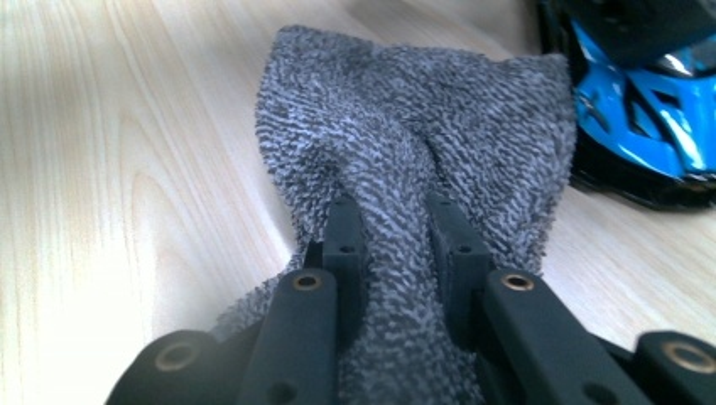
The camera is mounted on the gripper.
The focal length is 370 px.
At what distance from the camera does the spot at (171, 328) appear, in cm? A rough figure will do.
roughly 12 centimetres

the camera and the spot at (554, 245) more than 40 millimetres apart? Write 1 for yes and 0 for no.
1

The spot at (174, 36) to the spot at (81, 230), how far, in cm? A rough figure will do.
roughly 12 centimetres

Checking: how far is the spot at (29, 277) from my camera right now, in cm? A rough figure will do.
roughly 15 centimetres

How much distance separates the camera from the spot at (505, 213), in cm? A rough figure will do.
roughly 10 centimetres

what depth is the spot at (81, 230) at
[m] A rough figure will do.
roughly 0.15 metres

